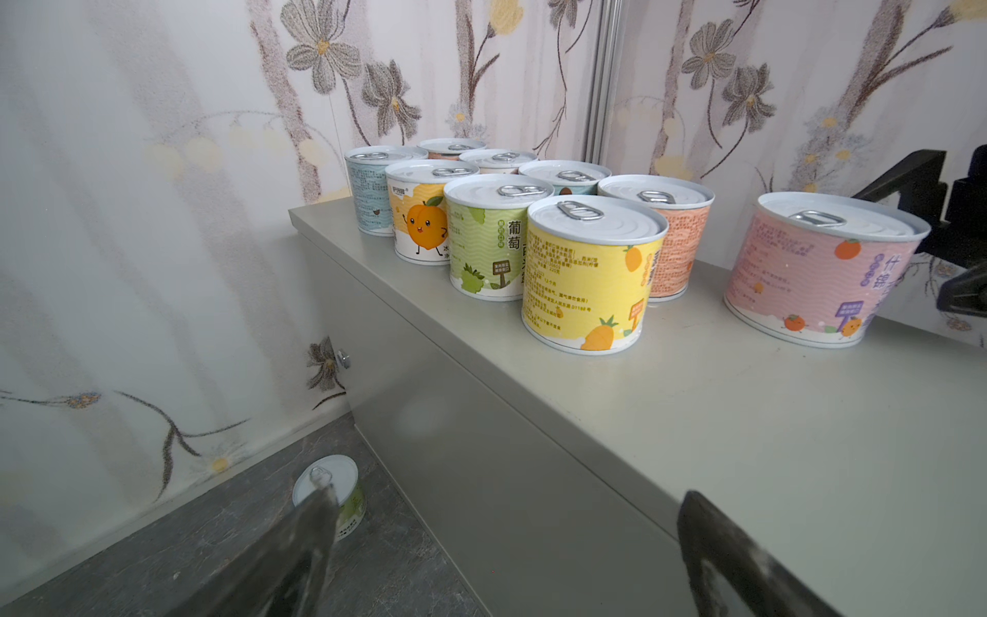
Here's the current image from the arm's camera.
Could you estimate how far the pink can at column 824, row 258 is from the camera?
17 centimeters.
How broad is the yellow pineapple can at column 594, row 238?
6 centimeters.
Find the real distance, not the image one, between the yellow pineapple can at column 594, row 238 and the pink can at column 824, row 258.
12 centimeters.
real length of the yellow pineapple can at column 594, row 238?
9 centimeters.
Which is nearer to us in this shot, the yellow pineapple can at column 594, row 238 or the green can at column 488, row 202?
The yellow pineapple can.
